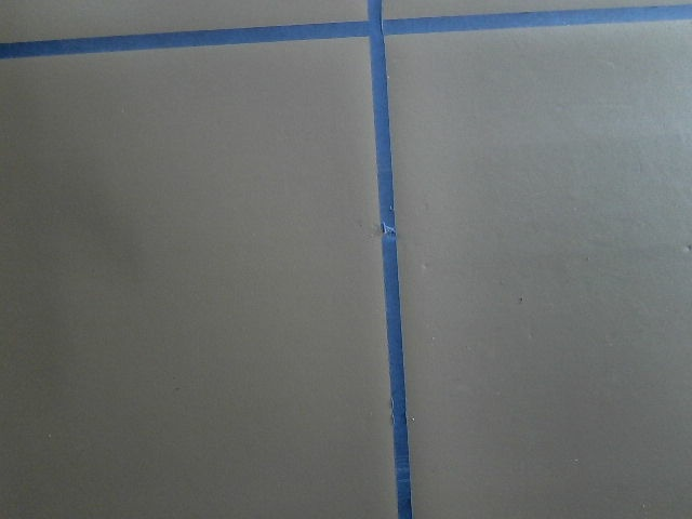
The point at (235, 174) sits 13.3in from the camera.
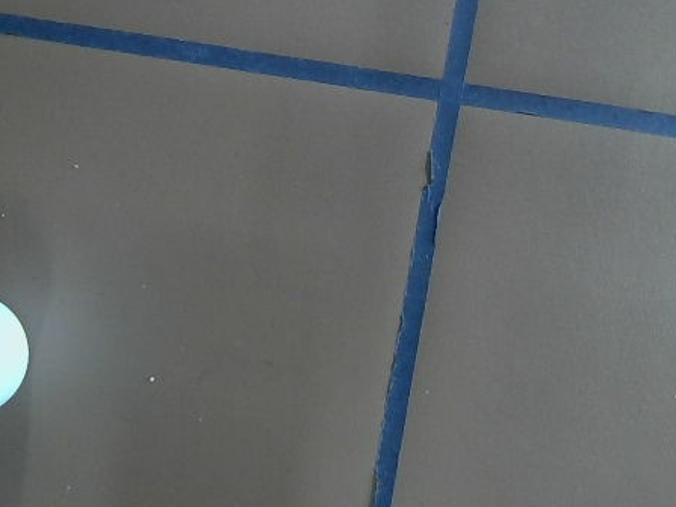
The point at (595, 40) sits 12.7in from the camera.
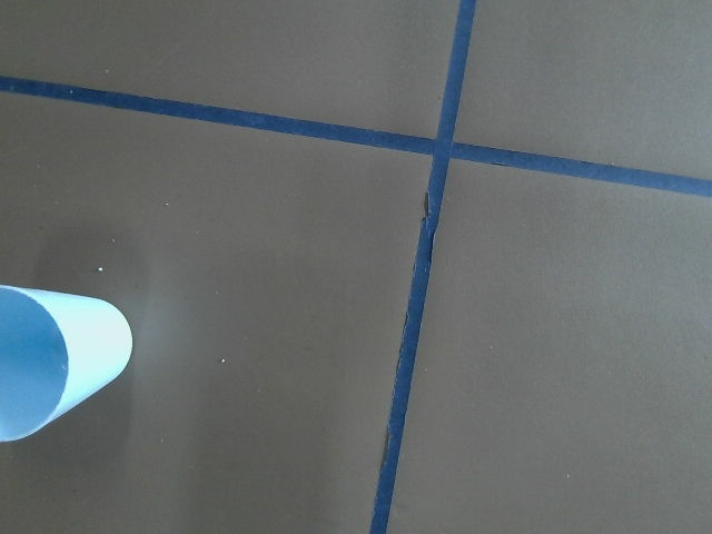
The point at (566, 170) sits 12.6in from the camera.
